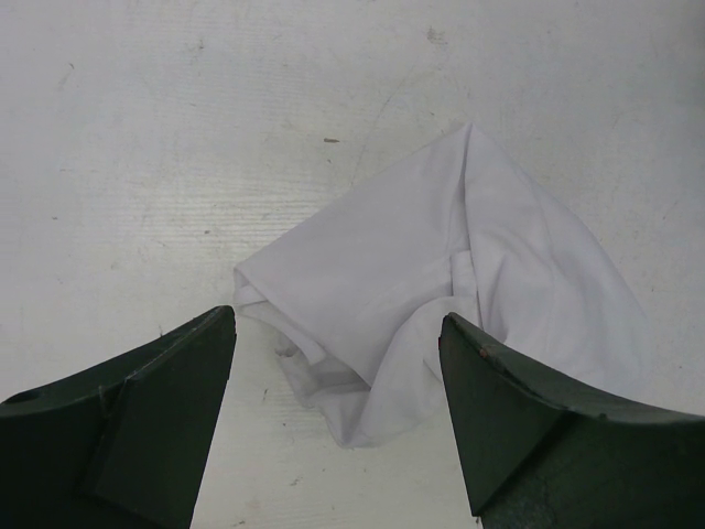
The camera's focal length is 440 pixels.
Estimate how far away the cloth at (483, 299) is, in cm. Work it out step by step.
Real size ~ 28.3 cm
Endpoints: (318, 408), (588, 230)
Apparent size = sqrt((588 - 318)**2 + (408 - 230)**2) = 323 px
Depth = focal length * real size / apparent size = 440 * 28.3 / 323 = 38.6 cm
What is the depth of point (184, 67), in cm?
33.4
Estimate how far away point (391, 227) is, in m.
0.361
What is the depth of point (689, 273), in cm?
40.8
